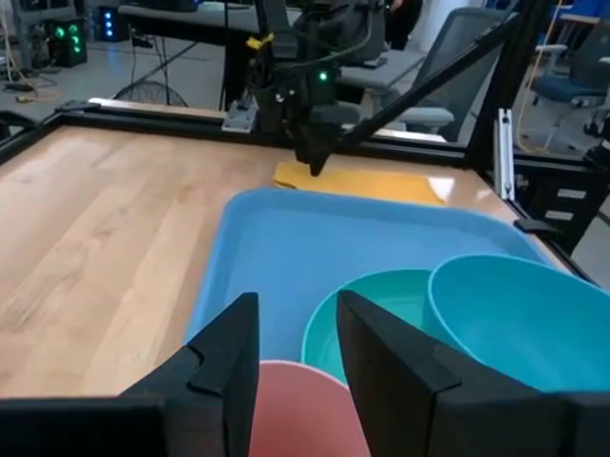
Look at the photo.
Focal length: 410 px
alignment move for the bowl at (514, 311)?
194 millimeters right, 113 millimeters down
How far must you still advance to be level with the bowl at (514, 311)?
187 millimeters
